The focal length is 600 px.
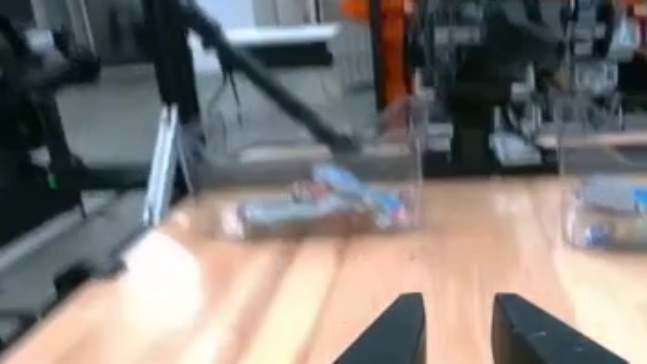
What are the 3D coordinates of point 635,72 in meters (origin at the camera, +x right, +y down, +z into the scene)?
(1.326, -0.470, 2.409)

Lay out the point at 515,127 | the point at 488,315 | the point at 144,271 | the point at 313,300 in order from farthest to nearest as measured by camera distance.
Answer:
the point at 515,127 > the point at 144,271 > the point at 313,300 > the point at 488,315

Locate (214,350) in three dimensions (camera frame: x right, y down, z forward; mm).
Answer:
(-78, 122, 438)

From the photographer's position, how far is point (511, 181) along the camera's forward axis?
71.4cm

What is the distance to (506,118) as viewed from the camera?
2.437 feet

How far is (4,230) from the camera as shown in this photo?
338.8 centimetres

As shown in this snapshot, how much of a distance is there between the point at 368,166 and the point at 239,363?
0.27 m

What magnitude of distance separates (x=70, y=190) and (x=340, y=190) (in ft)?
1.57

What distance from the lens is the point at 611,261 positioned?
488mm

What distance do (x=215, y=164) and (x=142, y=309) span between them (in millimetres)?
182

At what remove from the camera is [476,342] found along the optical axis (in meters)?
0.40

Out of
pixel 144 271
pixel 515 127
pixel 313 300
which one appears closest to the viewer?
pixel 313 300

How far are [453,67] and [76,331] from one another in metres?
0.45

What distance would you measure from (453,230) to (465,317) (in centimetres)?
16.4

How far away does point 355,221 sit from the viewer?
615 millimetres

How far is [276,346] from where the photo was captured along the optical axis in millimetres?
433

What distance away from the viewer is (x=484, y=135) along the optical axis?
2.366ft

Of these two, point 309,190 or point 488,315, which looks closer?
point 488,315

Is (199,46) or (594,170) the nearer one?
(594,170)

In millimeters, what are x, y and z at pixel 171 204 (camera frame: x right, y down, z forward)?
(-185, 30, 769)

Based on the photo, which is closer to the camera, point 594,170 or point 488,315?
point 488,315

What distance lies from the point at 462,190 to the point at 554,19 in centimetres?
24.3

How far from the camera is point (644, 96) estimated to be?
97.26 inches
